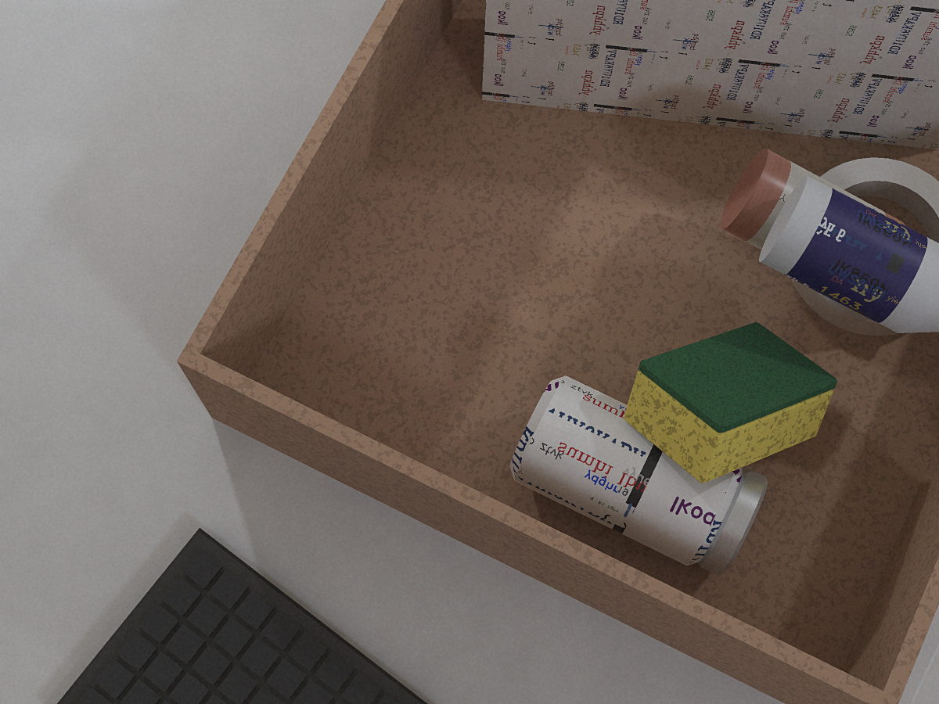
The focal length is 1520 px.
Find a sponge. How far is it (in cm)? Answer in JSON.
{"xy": [728, 400], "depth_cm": 79.9}
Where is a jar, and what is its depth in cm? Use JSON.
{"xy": [631, 479], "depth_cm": 82.5}
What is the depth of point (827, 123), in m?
0.936
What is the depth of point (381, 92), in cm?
89.4
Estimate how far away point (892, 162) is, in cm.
92.4
